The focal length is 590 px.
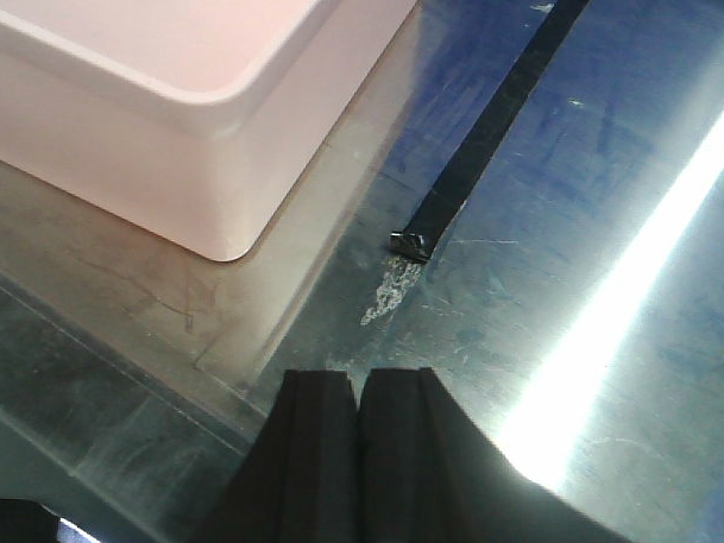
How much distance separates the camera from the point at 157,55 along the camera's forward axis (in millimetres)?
289

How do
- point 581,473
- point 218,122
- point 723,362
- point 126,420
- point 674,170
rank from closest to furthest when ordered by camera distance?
point 218,122
point 126,420
point 581,473
point 723,362
point 674,170

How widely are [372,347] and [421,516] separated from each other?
5.96 inches

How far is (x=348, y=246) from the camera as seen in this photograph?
249 mm

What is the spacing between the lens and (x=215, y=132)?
0.515ft

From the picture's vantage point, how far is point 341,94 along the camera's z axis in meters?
0.262

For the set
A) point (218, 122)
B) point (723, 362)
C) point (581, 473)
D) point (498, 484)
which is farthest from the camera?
point (723, 362)

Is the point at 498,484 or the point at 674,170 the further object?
the point at 674,170

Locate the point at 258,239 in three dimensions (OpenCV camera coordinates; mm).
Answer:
(-43, -13, 245)

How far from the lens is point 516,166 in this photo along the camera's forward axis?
28.2 cm

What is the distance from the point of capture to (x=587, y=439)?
0.221 meters

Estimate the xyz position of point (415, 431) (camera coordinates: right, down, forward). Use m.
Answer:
(0.008, 0.025, 0.093)

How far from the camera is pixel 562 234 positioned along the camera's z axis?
266 millimetres

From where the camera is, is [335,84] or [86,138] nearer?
[86,138]

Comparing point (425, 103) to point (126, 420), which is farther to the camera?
point (425, 103)

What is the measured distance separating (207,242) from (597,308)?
0.162 meters

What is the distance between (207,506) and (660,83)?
31.1 cm

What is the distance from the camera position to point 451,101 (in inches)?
11.77

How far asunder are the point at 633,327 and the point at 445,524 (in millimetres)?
201

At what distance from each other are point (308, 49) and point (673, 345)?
0.611 feet

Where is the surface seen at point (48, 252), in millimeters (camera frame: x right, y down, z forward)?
(-123, -8, 230)

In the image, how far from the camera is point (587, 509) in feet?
0.684
